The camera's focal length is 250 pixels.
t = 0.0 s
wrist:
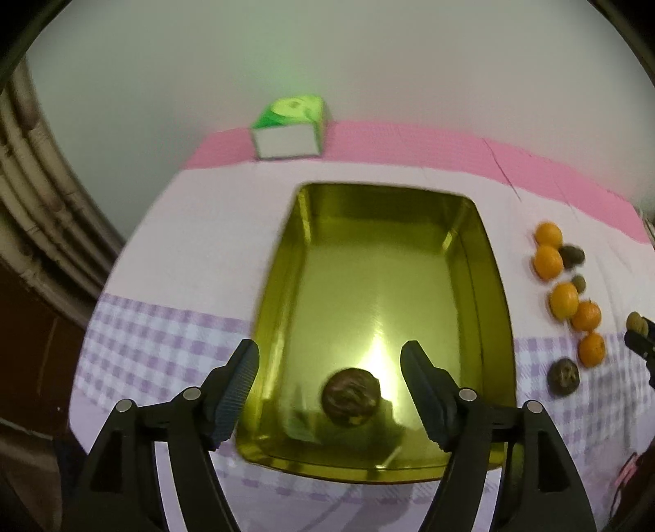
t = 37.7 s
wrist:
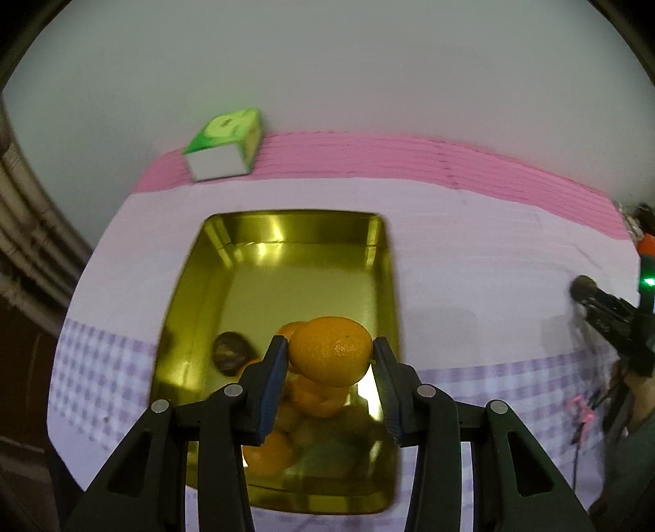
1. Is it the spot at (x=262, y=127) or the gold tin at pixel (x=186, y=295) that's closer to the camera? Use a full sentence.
Between the spot at (x=262, y=127) and the gold tin at pixel (x=186, y=295), the lens is nearest to the gold tin at pixel (x=186, y=295).
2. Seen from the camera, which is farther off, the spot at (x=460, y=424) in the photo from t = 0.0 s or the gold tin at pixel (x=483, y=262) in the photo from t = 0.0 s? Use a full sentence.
Comparing the gold tin at pixel (x=483, y=262) in the photo from t = 0.0 s and the spot at (x=460, y=424) in the photo from t = 0.0 s, the more distant object is the gold tin at pixel (x=483, y=262) in the photo from t = 0.0 s.
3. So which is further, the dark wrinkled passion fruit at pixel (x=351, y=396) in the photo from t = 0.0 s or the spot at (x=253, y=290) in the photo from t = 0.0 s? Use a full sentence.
Comparing how far the dark wrinkled passion fruit at pixel (x=351, y=396) in the photo from t = 0.0 s and the spot at (x=253, y=290) in the photo from t = 0.0 s are from the camera, the farther is the spot at (x=253, y=290) in the photo from t = 0.0 s.
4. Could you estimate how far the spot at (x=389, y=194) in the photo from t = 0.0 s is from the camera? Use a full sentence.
The estimated depth of the spot at (x=389, y=194) in the photo from t = 0.0 s from the camera is 22.8cm.
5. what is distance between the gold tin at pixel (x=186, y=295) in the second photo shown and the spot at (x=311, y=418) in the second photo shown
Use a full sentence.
The straight-line distance between the gold tin at pixel (x=186, y=295) in the second photo shown and the spot at (x=311, y=418) in the second photo shown is 14.4cm.
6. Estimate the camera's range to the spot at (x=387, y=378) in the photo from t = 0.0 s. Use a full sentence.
Looking through the camera, the spot at (x=387, y=378) in the photo from t = 0.0 s is about 17.7cm away.
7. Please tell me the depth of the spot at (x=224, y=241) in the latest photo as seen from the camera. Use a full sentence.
From where the picture was taken, the spot at (x=224, y=241) in the latest photo is about 25.4cm away.
